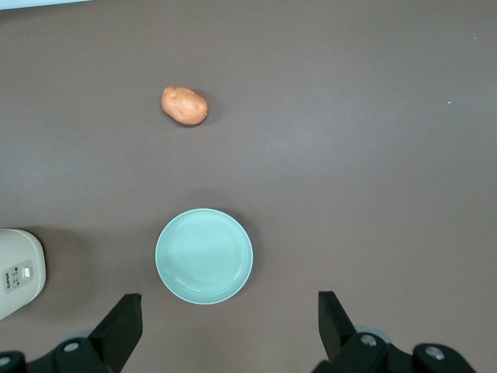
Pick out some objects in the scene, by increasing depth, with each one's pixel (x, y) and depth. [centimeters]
1. white plastic device: [22, 268], 55.2 cm
2. brown potato: [185, 106], 56.8 cm
3. turquoise plate: [203, 256], 62.6 cm

